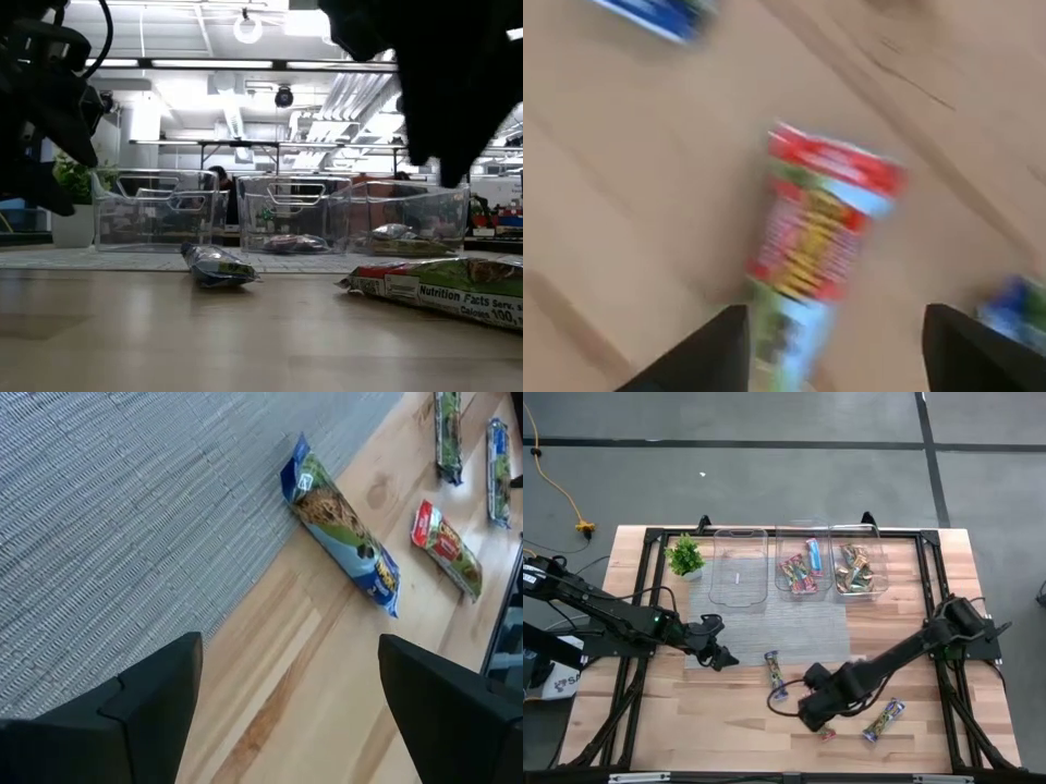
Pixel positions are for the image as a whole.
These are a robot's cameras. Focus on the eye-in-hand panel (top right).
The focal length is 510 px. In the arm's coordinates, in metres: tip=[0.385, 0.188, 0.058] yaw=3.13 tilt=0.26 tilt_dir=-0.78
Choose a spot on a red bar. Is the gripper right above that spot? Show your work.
Red bar: at (803, 273)
Going straight down, the gripper lands at: (852, 262)
Gap right in the picture ~ -0.014 m
Gap up in the picture ~ -0.001 m
Picture right, in the arm's axes = (cos(yaw), sin(yaw)) = (cos(3.13), sin(3.13)) = (-1.000, 0.012)
Picture up, in the arm's axes = (-sin(yaw), cos(yaw)) = (-0.012, -1.000)
Move = gap right * picture right + gap up * picture up = -0.014 * (-1.000, 0.012) + (-0.001) * (-0.012, -1.000) = (0.014, 0.001) m
New position = tip + move = (0.385, 0.188) + (0.014, 0.001) = (0.399, 0.189) m
Distance to move = sqrt(0.014**2 + 0.001**2) = 0.014 m
Lined up (within 0.02 m)? 0.014 < 0.02, so yes
